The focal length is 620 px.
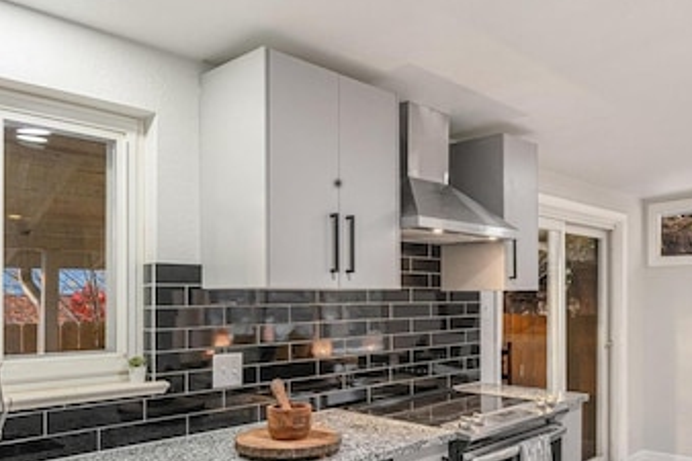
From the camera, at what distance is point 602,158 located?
3.88m

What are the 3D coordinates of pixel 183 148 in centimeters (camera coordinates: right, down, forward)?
(-60, -30, 244)

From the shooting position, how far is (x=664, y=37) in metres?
2.15

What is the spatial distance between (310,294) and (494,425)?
0.97 meters

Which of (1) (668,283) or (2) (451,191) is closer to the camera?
(2) (451,191)

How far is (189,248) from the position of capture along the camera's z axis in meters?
2.41

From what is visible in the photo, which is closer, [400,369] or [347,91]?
[347,91]

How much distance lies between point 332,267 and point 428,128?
969 mm

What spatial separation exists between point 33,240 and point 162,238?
1.35 feet

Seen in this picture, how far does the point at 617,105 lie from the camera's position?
2.88 metres

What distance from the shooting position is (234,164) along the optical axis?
2298mm

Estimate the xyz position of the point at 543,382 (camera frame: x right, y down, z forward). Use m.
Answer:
(1.40, 1.07, 4.21)

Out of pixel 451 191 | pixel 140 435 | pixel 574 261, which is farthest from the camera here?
pixel 574 261

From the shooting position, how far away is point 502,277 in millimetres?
3146

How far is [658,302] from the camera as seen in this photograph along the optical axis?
5125 mm

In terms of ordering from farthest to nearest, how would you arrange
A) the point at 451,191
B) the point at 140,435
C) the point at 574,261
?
the point at 574,261 > the point at 451,191 > the point at 140,435

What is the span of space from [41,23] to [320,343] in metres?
1.57

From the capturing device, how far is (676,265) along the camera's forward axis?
5.04 metres

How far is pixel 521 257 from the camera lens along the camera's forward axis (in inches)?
128

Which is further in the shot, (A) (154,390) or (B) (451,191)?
(B) (451,191)

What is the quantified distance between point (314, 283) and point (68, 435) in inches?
37.1

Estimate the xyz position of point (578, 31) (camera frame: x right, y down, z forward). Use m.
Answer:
(0.79, -0.67, 2.13)

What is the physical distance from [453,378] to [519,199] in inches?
41.3
